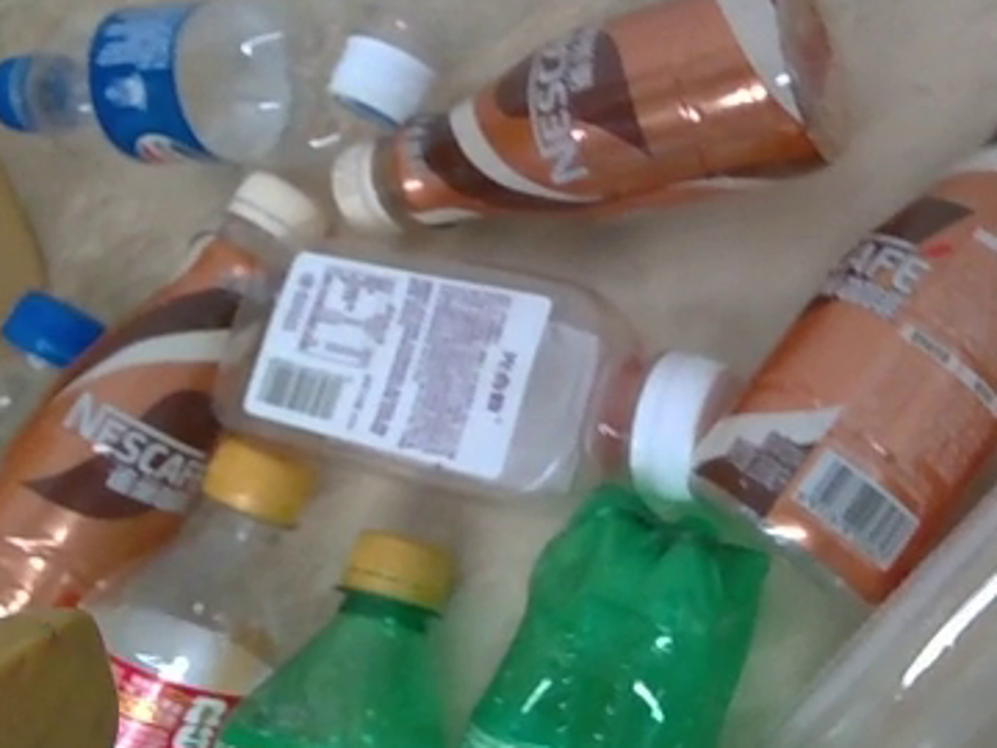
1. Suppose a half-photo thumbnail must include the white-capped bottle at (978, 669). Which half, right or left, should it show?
right
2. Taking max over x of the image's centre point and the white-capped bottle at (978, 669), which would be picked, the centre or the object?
the object
